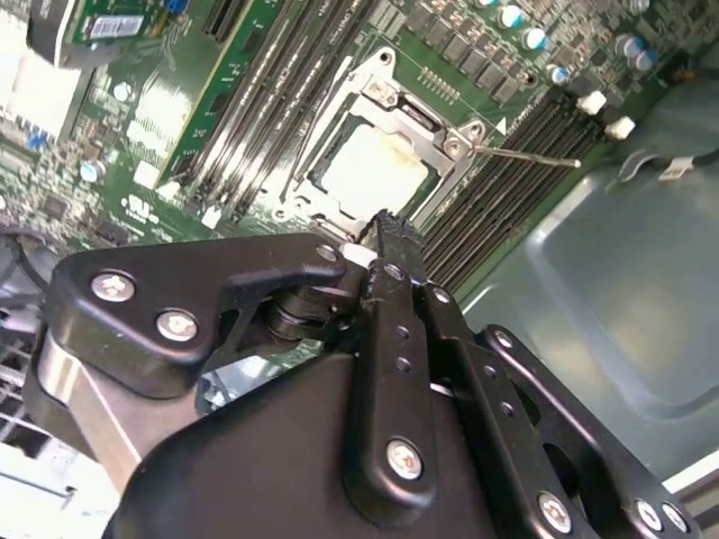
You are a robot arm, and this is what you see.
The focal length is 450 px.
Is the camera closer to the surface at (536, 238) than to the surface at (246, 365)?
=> yep
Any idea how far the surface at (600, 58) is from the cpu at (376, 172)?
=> 115 millimeters
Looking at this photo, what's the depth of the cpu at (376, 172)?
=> 222 millimeters
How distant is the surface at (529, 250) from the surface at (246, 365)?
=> 202 millimeters
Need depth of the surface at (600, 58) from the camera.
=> 203 millimeters
